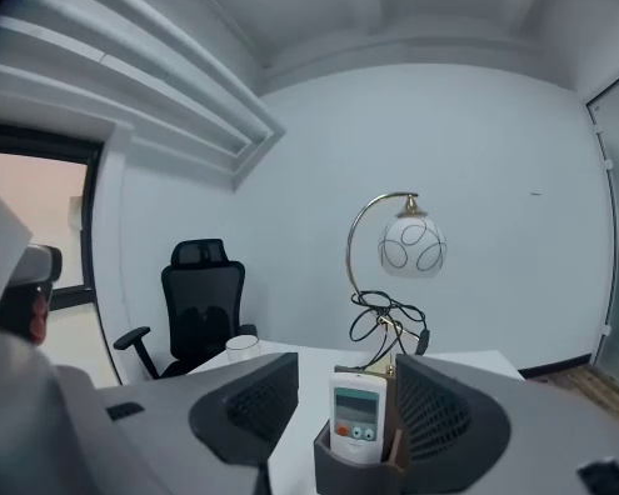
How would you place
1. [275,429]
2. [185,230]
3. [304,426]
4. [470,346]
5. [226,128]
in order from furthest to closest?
1. [226,128]
2. [185,230]
3. [470,346]
4. [304,426]
5. [275,429]

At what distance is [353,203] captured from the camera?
1.212 meters

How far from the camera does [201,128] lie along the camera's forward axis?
129.1cm

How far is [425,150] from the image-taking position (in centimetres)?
101.5

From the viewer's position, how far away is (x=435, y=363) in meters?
0.065

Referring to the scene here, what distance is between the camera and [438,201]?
38.90 inches

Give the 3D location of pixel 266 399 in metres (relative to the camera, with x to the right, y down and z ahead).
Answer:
(-0.020, 0.061, 0.064)

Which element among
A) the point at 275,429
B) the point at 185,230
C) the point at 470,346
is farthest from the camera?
the point at 185,230

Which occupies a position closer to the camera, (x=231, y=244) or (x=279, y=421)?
(x=279, y=421)

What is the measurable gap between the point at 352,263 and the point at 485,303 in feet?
3.037

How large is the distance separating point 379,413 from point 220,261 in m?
1.162

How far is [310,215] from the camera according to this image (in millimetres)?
1337

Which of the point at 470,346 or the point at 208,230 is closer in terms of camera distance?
the point at 470,346

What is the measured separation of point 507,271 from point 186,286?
1972 mm

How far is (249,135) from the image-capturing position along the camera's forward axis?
1.452 metres

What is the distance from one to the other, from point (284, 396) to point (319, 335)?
1.366m

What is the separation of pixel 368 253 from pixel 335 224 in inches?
11.48

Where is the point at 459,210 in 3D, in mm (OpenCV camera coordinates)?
(901, -247, 932)

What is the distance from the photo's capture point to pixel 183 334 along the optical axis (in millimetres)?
994

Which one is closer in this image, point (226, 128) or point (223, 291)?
point (223, 291)

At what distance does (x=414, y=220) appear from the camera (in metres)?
0.297

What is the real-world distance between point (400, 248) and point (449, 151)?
3.817ft

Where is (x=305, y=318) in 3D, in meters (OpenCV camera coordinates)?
(-0.037, 0.523, 1.354)
